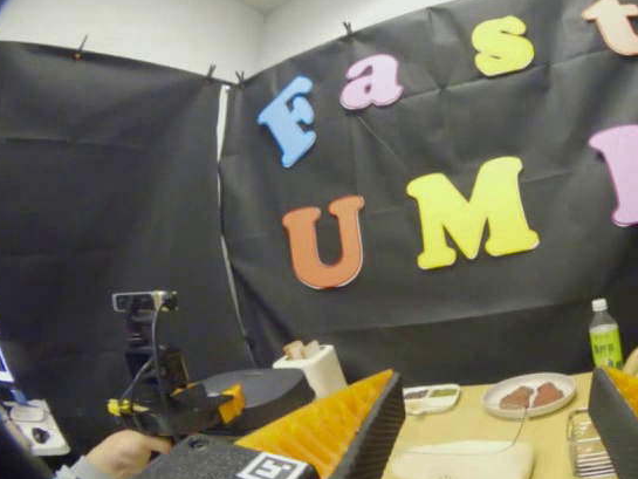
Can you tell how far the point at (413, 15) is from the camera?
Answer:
112.8 cm
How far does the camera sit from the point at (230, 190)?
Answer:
146.0 cm
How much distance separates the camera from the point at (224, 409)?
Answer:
38.7 cm
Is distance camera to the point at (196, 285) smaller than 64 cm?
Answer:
No
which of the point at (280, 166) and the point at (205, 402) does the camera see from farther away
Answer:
The point at (280, 166)
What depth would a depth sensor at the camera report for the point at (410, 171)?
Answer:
110.6 cm
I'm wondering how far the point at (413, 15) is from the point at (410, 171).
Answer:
67.5 cm
